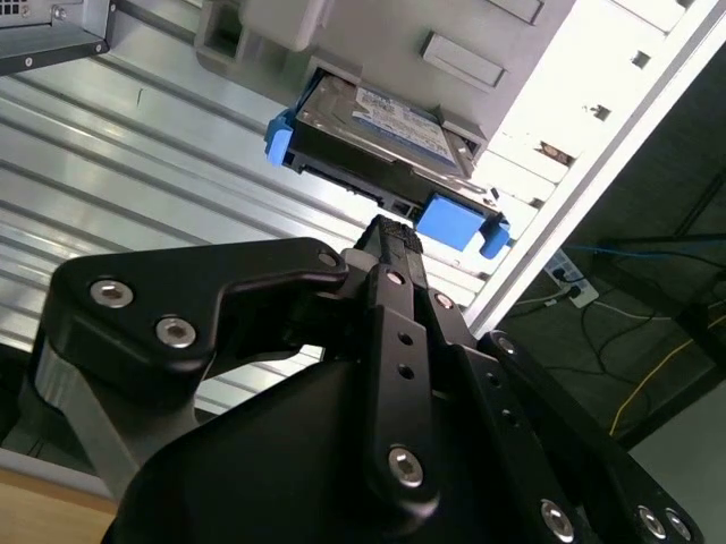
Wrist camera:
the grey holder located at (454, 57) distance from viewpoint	297 mm
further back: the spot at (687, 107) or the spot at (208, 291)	the spot at (687, 107)
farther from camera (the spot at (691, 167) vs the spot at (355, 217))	the spot at (691, 167)
